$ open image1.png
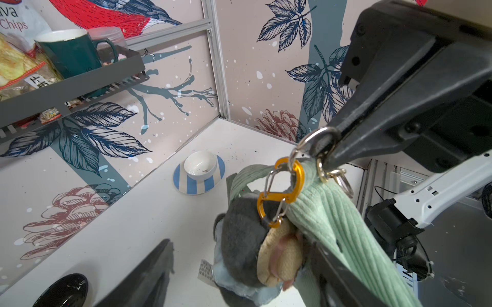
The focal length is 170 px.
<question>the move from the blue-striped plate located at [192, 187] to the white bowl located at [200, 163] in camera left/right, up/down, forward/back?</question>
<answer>0.8 inches right / 3.1 inches up / 1.5 inches forward</answer>
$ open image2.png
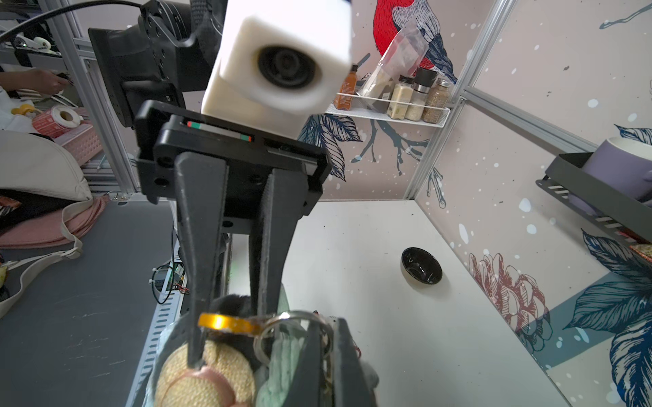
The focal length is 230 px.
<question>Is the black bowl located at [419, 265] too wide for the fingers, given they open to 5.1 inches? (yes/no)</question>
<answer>No</answer>
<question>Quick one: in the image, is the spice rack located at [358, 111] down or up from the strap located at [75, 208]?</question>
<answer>Up</answer>
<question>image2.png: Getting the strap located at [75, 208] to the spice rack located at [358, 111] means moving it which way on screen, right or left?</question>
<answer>Right</answer>
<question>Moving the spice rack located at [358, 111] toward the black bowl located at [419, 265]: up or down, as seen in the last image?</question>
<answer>Down</answer>
